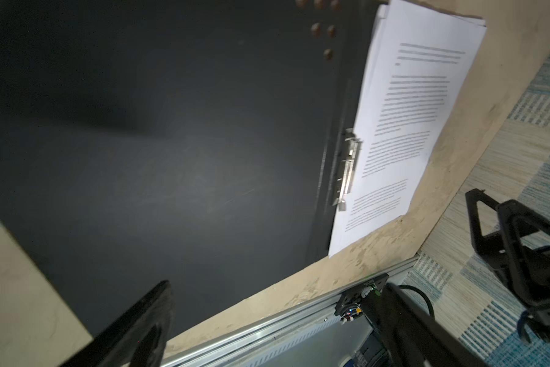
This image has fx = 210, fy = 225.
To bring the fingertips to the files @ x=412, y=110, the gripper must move 17.7 cm to the right, 4.0 cm up and 22.2 cm forward.
